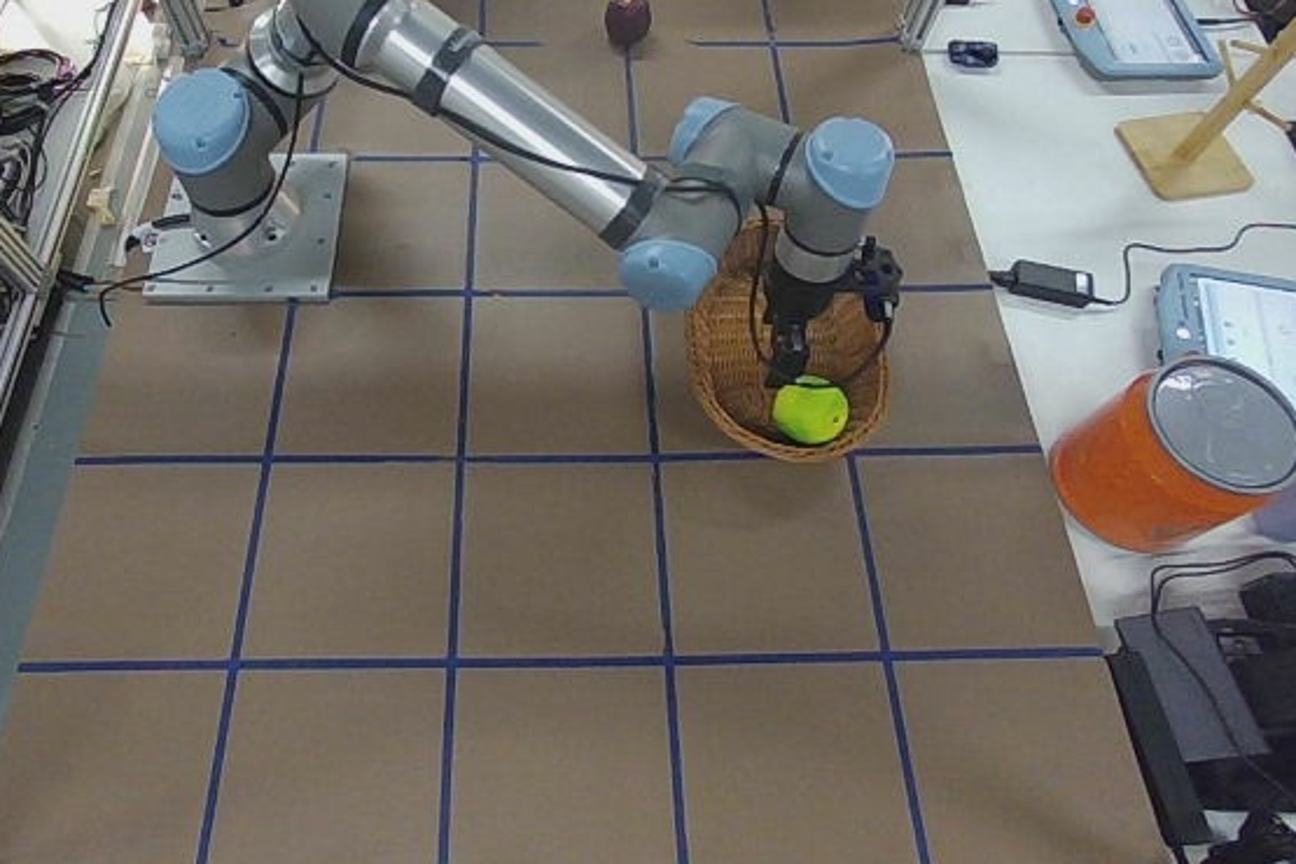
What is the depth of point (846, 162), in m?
0.730
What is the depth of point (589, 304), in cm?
117.5
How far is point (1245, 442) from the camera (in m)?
0.927
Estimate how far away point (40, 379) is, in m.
2.029
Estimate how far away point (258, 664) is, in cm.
94.8
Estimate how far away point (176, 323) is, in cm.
116.0
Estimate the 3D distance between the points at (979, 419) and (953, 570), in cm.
20.5
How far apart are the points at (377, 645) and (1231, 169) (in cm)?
146.5
